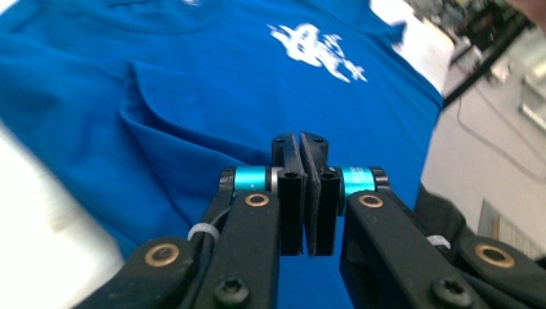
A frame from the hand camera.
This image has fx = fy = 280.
### From where this photo was taken, how far away is the surface at (286, 43), in metres? No need to be exact. Reply in plain English.
Around 0.23 meters.

### What depth does the camera see the surface at (267, 106) at, in metres? No need to be exact. Reply in plain English.
Its depth is about 0.19 meters.

### Estimate the true distance between the surface at (497, 107) and the surface at (18, 285). [metres] No need to be exact. Reply in plain English.
2.65 meters

